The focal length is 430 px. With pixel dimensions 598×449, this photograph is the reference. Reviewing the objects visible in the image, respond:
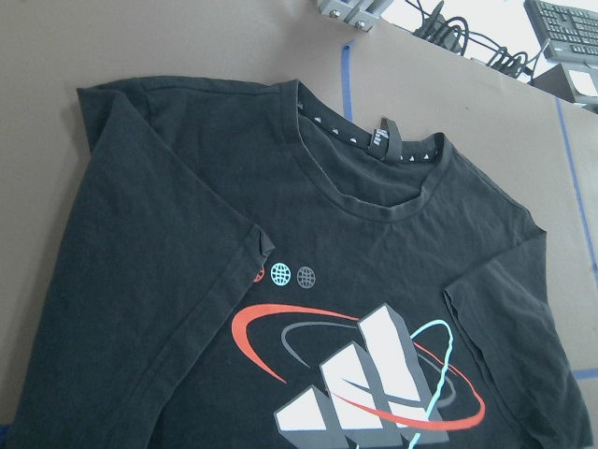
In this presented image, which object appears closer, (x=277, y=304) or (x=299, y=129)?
(x=277, y=304)

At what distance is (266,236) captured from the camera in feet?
1.130

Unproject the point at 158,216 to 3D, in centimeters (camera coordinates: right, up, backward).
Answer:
(-9.9, 0.7, -30.7)

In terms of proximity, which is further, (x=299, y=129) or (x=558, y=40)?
(x=558, y=40)

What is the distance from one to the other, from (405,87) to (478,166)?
0.131 metres

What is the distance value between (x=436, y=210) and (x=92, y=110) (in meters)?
0.329

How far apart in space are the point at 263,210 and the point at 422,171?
19.8cm

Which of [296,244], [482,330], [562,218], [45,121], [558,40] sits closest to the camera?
[45,121]

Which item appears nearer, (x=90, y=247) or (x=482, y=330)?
(x=90, y=247)

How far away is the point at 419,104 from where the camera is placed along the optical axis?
494 millimetres

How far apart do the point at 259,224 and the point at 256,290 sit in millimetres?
53

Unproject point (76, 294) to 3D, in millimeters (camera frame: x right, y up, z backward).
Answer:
(-137, -41, -267)

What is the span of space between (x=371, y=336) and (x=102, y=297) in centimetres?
21.4

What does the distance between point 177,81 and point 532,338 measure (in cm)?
41.2

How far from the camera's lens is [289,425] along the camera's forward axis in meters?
0.314

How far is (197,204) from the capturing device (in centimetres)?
32.3

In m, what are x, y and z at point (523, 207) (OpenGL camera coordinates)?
(0.270, 0.024, -0.524)

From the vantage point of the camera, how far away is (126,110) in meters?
0.308

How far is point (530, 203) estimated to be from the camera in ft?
1.809

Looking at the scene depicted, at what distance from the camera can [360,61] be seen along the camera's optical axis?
0.463 metres

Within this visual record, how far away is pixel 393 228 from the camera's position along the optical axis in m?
0.414

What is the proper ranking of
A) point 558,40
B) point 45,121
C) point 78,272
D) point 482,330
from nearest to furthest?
point 78,272 < point 45,121 < point 482,330 < point 558,40

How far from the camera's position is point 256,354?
31.7 cm
